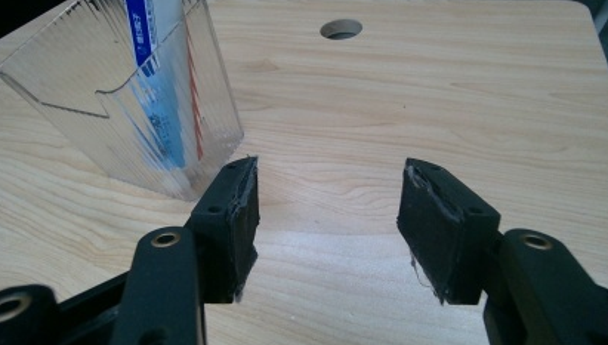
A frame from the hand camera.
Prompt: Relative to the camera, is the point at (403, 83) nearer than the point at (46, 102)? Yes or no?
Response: no

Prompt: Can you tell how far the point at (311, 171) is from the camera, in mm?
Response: 246

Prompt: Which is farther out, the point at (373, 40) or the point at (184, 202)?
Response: point at (373, 40)

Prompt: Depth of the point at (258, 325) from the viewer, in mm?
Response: 181

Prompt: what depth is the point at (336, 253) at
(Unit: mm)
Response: 201

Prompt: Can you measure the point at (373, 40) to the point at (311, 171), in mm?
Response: 193

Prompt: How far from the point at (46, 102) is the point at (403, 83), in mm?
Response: 276

